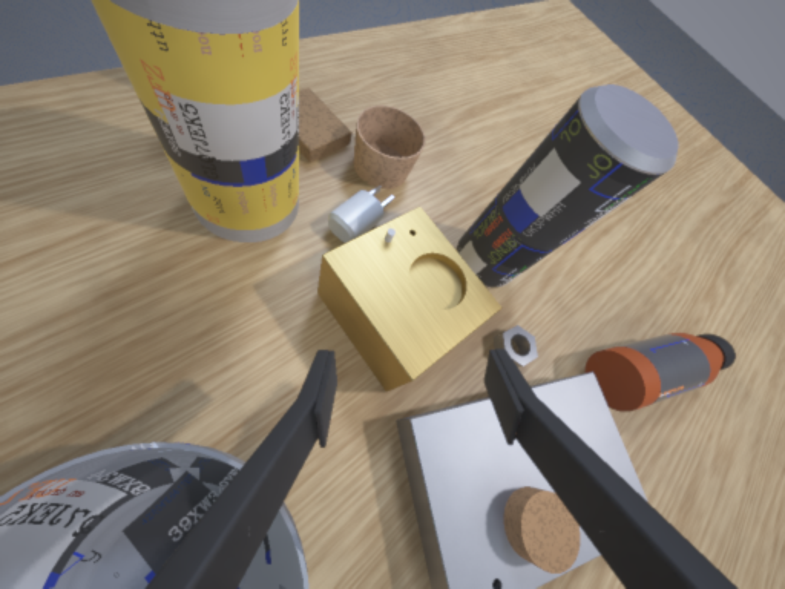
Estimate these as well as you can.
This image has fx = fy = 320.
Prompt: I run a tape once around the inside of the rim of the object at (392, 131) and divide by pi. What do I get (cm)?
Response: 5.1

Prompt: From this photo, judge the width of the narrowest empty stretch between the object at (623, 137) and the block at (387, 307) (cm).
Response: 3.3

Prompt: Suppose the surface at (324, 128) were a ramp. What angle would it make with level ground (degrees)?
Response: 0

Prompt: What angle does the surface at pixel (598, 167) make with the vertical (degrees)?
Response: 0

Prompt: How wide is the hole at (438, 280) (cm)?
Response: 3.5

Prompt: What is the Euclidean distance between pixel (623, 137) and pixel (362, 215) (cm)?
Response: 14.7

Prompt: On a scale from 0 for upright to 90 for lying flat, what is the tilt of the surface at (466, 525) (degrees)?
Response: 90

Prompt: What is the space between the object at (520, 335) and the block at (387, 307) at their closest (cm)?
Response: 2.6

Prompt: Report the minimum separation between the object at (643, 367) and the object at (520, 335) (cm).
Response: 4.7

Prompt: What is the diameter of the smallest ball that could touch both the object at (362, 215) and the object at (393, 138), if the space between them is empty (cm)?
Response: 0.8

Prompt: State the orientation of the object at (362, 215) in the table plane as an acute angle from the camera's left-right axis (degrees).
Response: 50

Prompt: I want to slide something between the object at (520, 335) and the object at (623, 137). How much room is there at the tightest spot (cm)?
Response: 3.4

